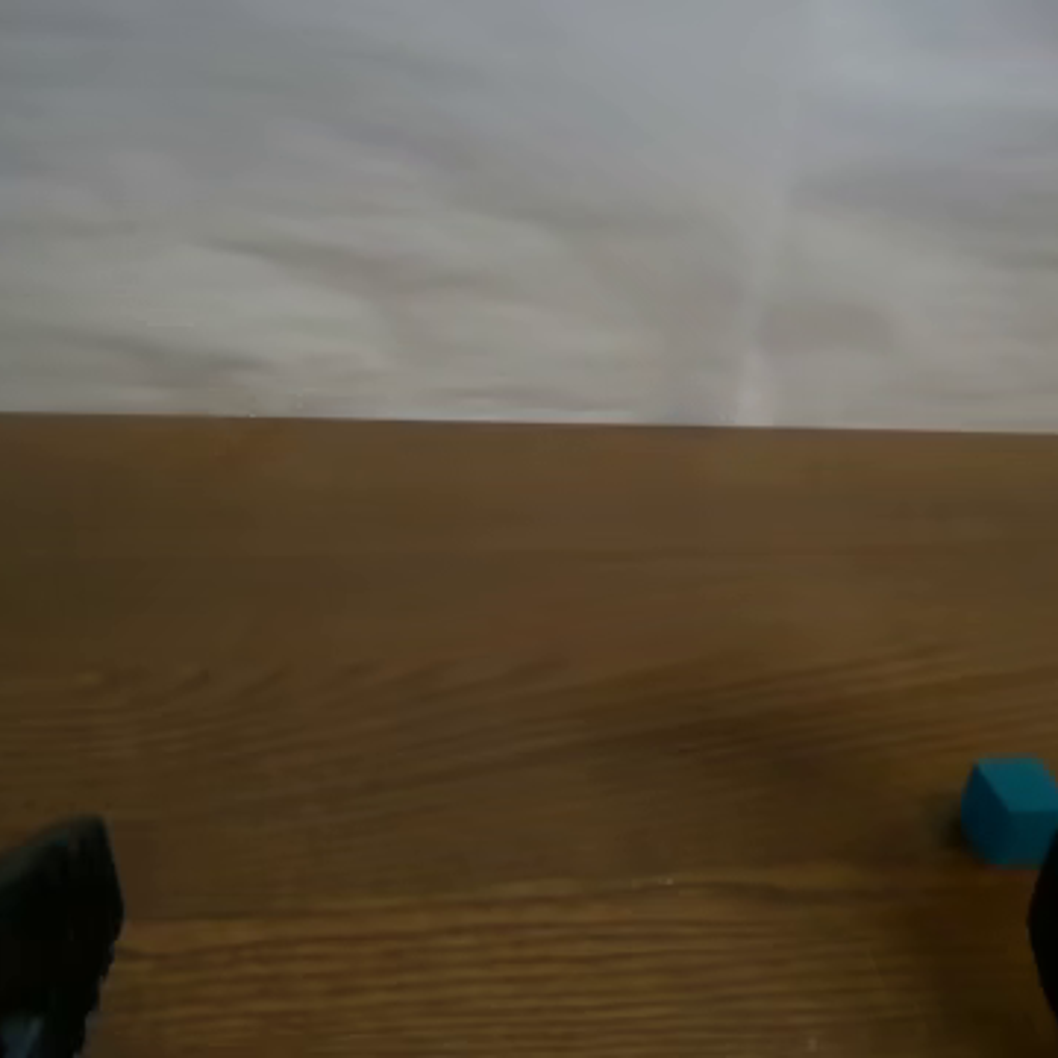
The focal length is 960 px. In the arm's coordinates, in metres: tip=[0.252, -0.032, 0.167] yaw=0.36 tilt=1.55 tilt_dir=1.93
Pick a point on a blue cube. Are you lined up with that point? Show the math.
Blue cube: at (1012, 809)
Spot straight below the gripper: below the picture
Error right in the picture ~ 0.160 m
Error up in the picture ~ 0.188 m
Picture right, in the arm's axes = (cos(yaw), sin(yaw)) = (cos(0.36), sin(0.36)) = (0.936, 0.352)
Picture up, in the arm's axes = (-sin(yaw), cos(yaw)) = (-0.352, 0.936)
Move = error right * picture right + error up * picture up = 0.160 * (0.936, 0.352) + 0.188 * (-0.352, 0.936) = (0.084, 0.232) m
New position = tip + move = (0.252, -0.032) + (0.084, 0.232) = (0.336, 0.200) m
Length of the move = sqrt(0.084**2 + 0.232**2) = 0.247 m
Lined up (within 0.02 m)? 0.247 >= 0.02, so no
